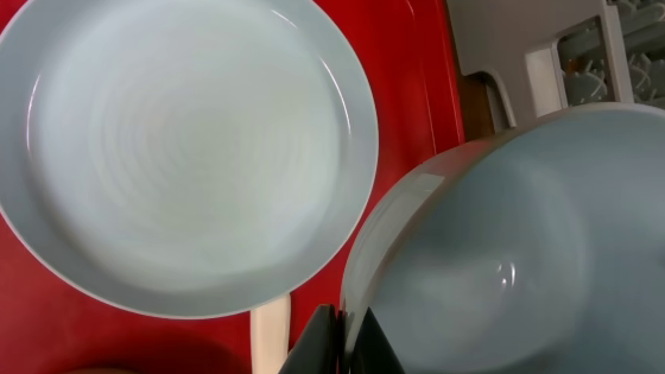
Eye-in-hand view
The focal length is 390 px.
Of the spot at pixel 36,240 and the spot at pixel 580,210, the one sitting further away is the spot at pixel 36,240.
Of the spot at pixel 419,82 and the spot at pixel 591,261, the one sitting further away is the spot at pixel 419,82.
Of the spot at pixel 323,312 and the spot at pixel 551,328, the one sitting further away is the spot at pixel 551,328.
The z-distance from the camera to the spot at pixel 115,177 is twenty centimetres.
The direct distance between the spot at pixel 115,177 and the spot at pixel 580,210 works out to twenty centimetres.
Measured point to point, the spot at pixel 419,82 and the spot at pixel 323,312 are twenty-one centimetres apart.
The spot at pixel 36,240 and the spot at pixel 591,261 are twenty-three centimetres apart.
